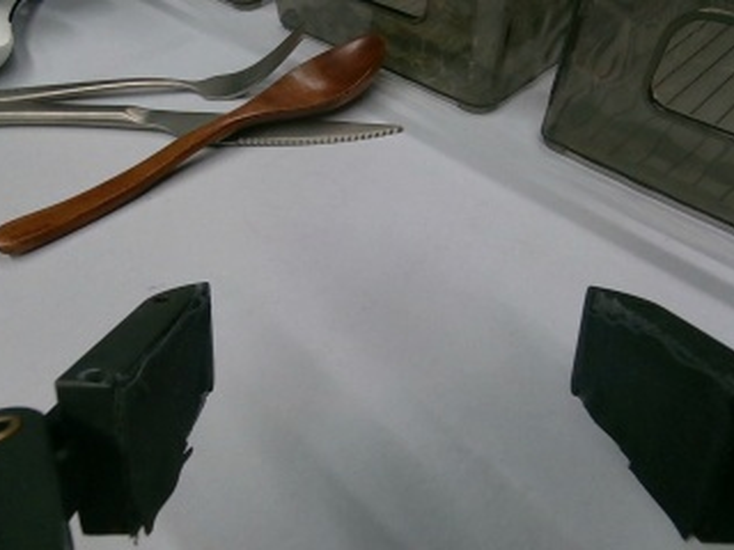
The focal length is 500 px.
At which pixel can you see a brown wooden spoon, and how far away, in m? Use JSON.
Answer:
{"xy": [202, 131], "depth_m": 0.207}

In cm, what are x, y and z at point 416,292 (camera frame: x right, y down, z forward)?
(1.6, 0.6, 16.1)

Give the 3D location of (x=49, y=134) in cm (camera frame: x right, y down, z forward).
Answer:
(-15.1, -6.7, 22.9)

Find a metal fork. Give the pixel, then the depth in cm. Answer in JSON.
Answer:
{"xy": [143, 88], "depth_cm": 24.6}

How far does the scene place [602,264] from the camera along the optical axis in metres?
0.165

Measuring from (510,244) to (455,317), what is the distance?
37 mm

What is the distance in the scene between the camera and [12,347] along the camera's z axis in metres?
0.153

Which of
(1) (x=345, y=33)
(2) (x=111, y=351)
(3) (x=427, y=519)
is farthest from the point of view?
(1) (x=345, y=33)

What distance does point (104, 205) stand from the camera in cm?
18.8

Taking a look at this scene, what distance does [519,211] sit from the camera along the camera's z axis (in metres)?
0.182

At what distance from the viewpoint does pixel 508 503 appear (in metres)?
0.119

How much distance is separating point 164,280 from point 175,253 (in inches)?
0.51

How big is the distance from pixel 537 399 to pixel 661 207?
93 mm

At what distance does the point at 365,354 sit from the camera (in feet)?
0.481

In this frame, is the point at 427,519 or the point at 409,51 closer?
the point at 427,519

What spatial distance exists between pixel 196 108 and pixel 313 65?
0.061 m

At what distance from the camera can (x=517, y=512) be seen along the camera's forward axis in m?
0.118

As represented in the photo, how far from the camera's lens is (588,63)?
0.176m

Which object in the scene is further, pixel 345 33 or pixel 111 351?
pixel 345 33
